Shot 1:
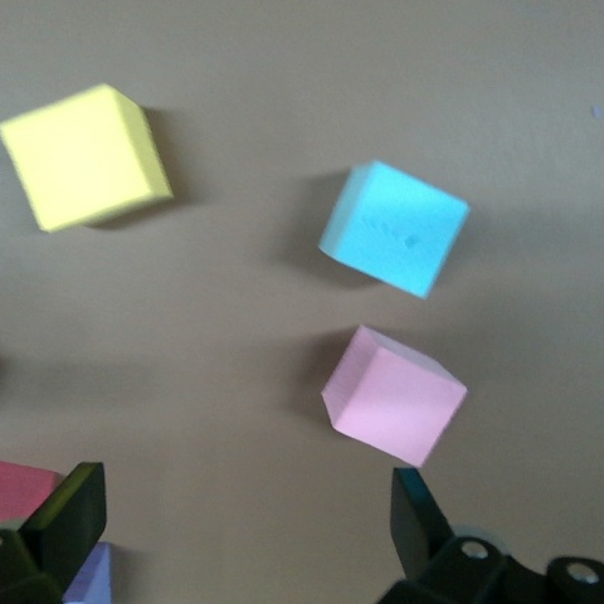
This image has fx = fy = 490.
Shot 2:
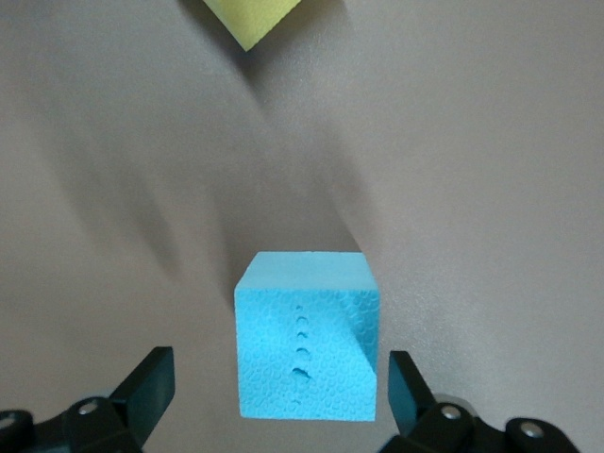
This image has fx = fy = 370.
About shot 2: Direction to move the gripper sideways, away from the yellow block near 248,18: right.
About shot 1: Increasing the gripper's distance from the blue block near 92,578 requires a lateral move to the right.
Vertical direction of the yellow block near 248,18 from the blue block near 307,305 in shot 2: up
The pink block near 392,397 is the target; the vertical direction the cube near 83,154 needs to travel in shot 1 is down.
